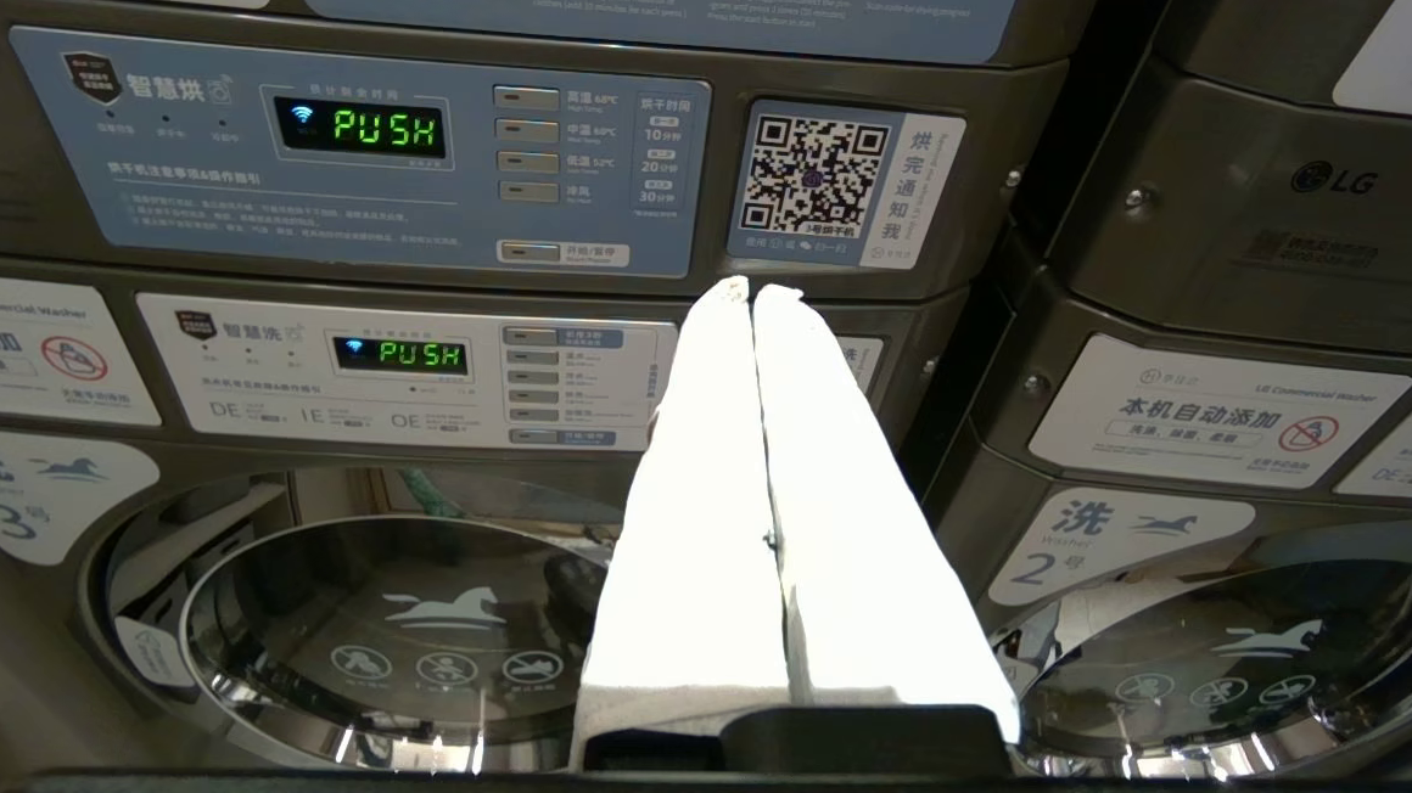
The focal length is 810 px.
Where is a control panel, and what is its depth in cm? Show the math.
Position in the image: (360, 148)
Endpoints: (56, 135), (697, 186)
Size in the image = √((697 − 56)² + (186 − 135)²) = 643 px
True size ≈ 28.0 cm
Depth = focal length × true size ÷ size in the image = 810 × 28.0 ÷ 643 = 35.3 cm
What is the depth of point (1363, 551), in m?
0.603
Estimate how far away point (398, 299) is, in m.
0.411
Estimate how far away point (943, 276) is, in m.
0.438
